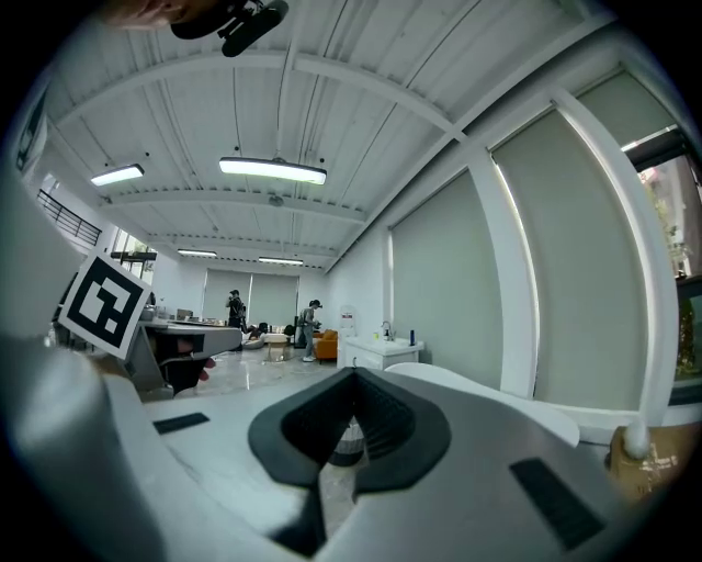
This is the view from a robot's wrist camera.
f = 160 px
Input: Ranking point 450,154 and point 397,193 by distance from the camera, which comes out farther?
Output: point 397,193
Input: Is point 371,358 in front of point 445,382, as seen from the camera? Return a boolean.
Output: false
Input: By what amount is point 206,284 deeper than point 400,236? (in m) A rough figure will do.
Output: 2.1 meters
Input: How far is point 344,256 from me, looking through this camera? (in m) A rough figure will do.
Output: 4.3 meters
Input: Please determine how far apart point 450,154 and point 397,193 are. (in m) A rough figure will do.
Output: 0.9 meters
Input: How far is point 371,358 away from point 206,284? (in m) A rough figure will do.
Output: 5.8 meters
